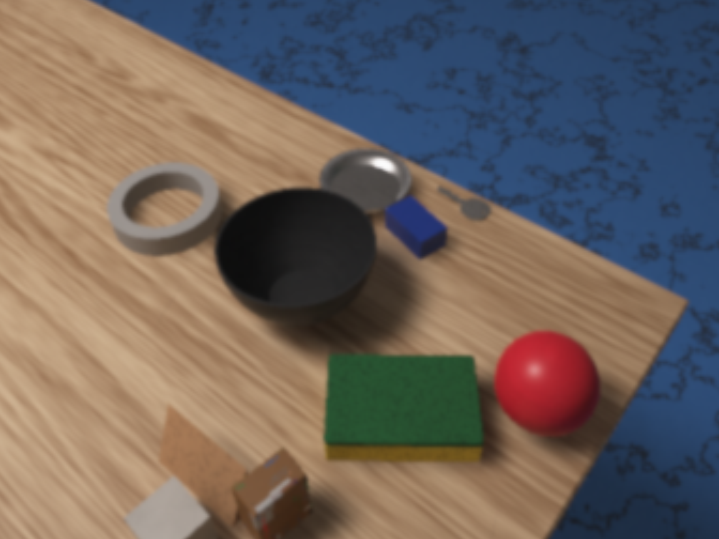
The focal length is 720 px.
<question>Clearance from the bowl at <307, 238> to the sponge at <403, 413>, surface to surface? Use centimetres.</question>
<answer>2.8</answer>
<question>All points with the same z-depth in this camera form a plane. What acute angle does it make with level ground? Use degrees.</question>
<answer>40</answer>
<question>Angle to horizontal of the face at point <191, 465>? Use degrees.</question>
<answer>66</answer>
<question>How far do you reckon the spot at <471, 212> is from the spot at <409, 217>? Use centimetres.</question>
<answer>7.1</answer>
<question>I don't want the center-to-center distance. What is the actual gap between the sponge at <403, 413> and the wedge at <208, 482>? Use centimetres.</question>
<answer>5.6</answer>
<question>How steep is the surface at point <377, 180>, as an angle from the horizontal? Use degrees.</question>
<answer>0</answer>
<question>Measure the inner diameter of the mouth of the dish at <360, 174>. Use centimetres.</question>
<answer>8.9</answer>
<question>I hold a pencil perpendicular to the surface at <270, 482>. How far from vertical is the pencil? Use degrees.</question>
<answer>0</answer>
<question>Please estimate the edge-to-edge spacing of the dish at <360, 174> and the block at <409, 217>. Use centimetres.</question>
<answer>0.7</answer>
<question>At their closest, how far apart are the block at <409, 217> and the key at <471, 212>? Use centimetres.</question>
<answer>3.9</answer>
